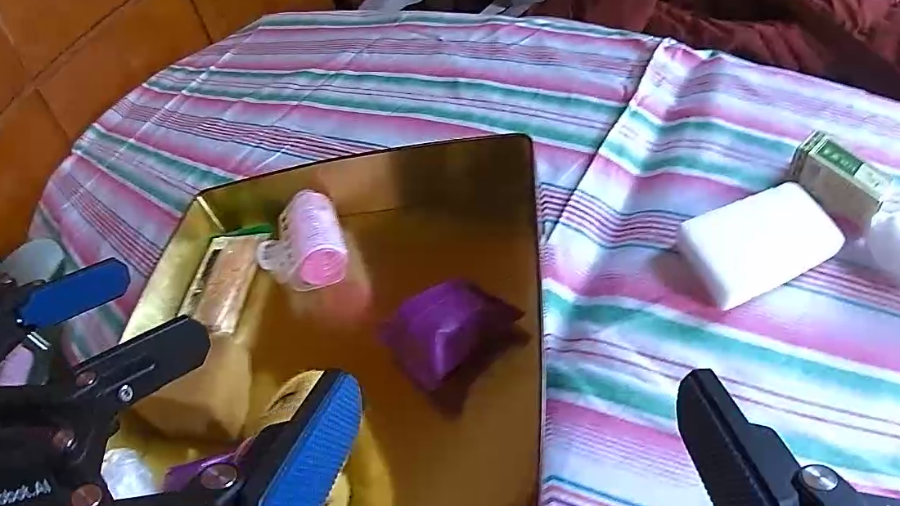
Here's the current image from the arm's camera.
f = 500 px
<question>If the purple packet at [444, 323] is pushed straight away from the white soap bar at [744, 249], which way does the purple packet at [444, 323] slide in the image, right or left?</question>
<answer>left</answer>
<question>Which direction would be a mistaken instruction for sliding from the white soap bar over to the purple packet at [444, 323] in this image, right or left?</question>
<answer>right</answer>
